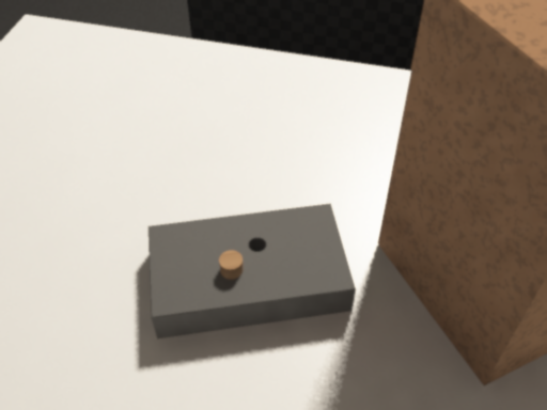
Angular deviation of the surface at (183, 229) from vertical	90°
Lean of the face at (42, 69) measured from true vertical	90°
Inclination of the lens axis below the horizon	49°
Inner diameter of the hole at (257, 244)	1 cm
